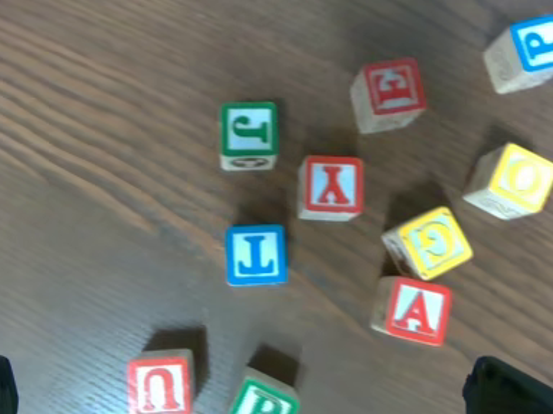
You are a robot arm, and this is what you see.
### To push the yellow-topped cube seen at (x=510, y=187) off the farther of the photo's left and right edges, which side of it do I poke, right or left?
right

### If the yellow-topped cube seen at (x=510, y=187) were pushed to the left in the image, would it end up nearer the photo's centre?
yes

